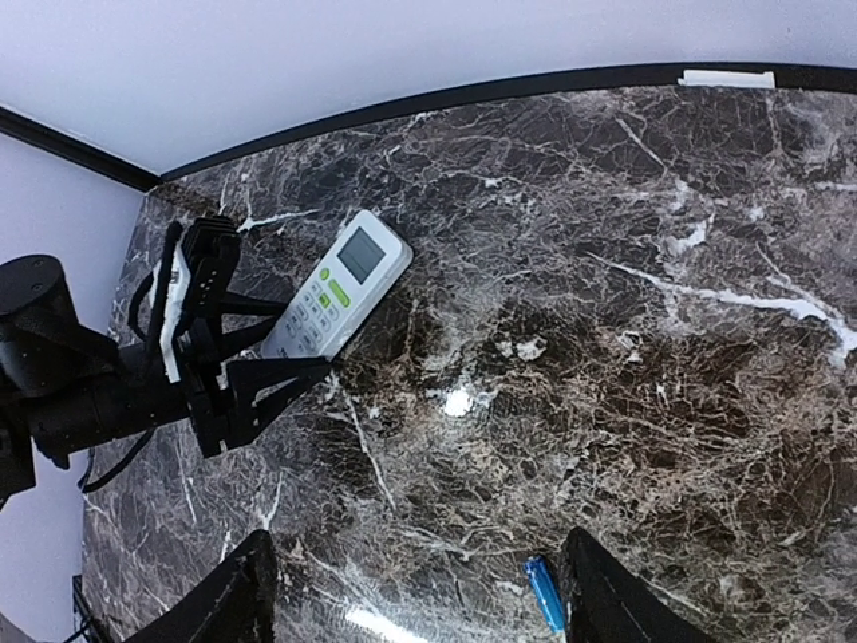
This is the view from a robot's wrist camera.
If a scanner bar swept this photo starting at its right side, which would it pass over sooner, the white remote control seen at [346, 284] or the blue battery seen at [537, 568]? The blue battery.
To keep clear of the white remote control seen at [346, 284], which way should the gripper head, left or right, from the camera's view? Right.
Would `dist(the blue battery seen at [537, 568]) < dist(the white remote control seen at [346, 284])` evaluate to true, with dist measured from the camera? Yes.
